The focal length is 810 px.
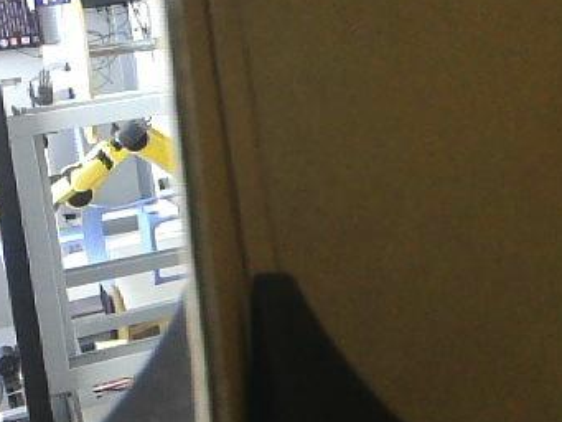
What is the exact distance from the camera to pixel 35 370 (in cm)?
158.1

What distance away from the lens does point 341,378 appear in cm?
9.0

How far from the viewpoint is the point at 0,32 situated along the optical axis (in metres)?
4.335

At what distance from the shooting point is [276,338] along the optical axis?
3.87 inches

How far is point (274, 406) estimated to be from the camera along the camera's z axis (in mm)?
86

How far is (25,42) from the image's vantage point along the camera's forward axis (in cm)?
437.6

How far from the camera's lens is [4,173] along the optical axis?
1.507 meters

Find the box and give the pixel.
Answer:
[455,65]

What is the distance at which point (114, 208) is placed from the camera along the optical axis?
419.2cm
